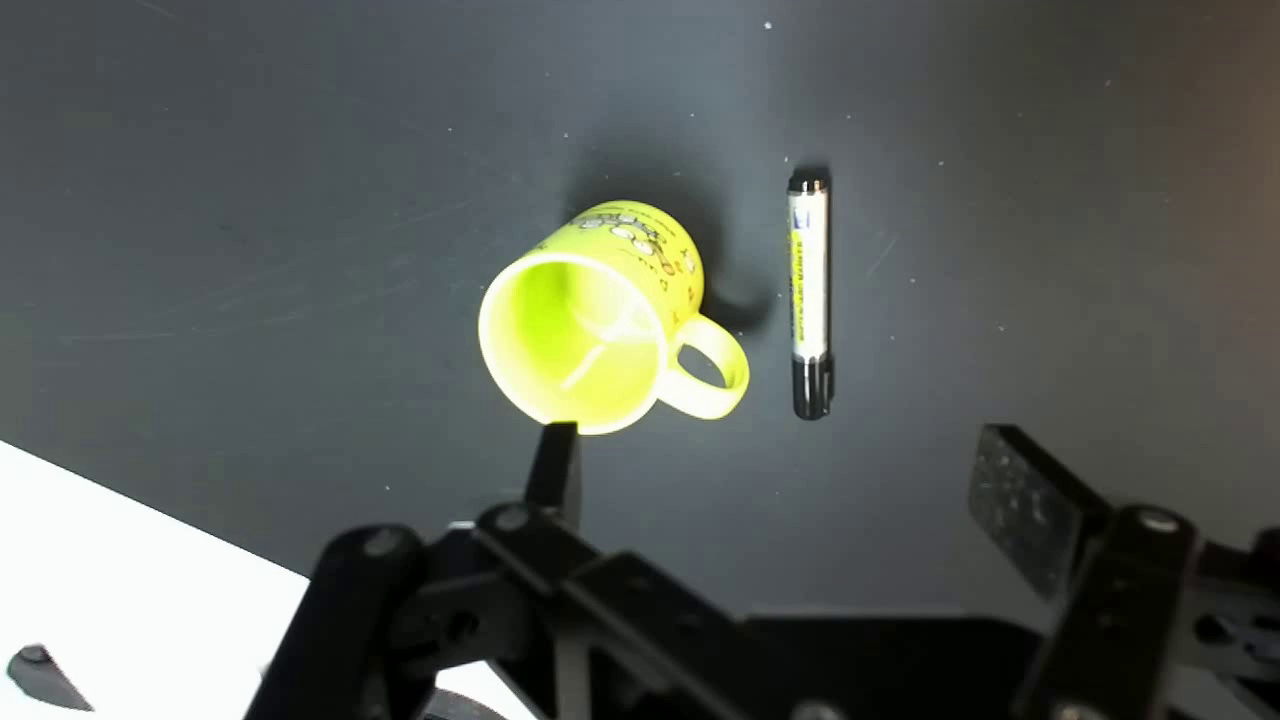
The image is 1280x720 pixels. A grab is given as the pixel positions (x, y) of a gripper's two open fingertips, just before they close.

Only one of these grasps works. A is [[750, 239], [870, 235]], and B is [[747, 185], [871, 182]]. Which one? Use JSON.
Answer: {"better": "A", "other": "off_balance"}

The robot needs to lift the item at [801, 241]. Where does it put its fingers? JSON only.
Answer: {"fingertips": [[780, 286], [841, 288]]}

